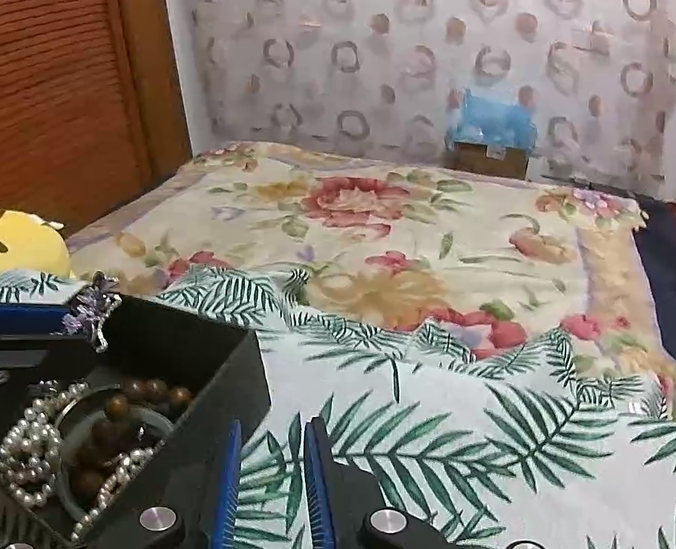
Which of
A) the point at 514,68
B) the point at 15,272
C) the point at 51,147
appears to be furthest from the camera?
the point at 514,68

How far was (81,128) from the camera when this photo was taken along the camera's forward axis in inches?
40.70

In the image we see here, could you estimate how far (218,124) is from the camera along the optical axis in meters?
2.22

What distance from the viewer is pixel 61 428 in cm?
21.1

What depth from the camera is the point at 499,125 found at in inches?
68.61

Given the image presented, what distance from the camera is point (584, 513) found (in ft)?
0.56

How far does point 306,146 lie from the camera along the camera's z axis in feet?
7.04

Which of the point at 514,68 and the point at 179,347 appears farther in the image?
the point at 514,68

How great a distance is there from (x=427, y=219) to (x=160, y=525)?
1029mm

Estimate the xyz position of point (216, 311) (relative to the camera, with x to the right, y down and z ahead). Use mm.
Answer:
(-169, 52, 622)

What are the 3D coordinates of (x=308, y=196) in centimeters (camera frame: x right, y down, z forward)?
(-7.4, -20.1, 117.6)

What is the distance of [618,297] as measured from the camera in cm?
77.9

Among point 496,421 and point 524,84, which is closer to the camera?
point 496,421

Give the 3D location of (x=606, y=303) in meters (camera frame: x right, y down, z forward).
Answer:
(0.515, 0.042, 0.763)

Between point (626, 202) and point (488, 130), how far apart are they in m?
0.77

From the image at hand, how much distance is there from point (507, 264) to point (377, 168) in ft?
1.82

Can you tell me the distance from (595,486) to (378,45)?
1.95 metres

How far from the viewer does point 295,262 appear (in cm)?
89.9

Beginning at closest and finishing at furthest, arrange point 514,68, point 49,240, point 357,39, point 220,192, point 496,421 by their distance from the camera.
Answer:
1. point 496,421
2. point 49,240
3. point 220,192
4. point 514,68
5. point 357,39

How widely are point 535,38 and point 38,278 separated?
190.5cm

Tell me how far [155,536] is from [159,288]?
2.659 ft

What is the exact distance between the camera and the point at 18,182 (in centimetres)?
86.9
